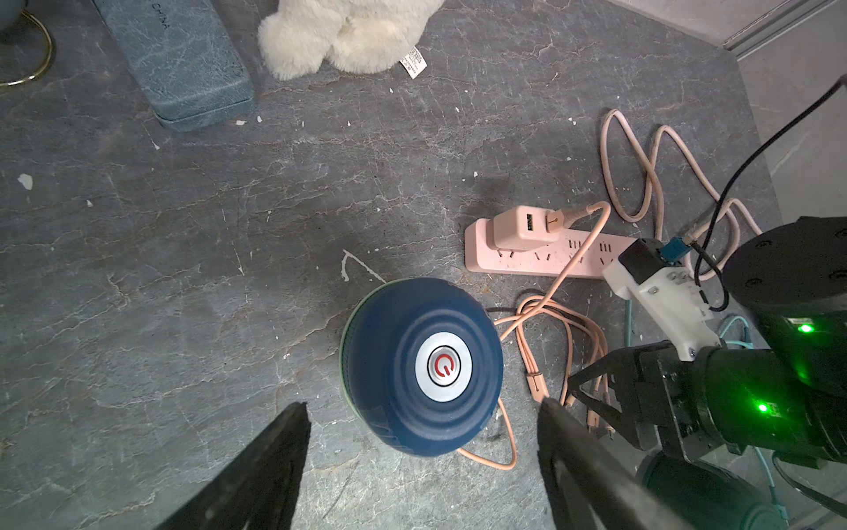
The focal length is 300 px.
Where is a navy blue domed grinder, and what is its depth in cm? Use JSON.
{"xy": [399, 331], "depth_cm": 13.7}
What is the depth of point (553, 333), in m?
0.306
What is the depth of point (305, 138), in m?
0.254
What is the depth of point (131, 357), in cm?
18.9
